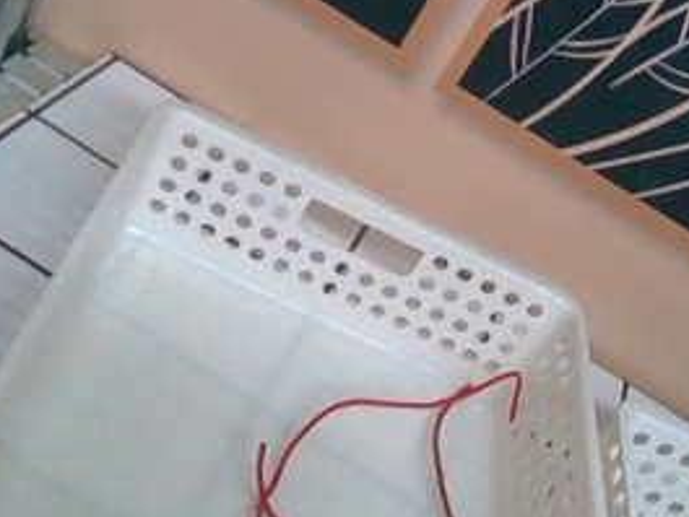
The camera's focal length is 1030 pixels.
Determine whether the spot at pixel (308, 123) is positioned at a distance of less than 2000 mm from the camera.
yes

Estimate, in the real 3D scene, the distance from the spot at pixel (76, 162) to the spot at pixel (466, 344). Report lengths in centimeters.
24.1 cm

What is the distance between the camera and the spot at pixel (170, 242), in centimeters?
56.0 cm

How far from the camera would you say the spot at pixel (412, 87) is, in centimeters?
62.7 cm

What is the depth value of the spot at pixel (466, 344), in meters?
0.575 m

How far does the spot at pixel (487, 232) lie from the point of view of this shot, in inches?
26.1 in

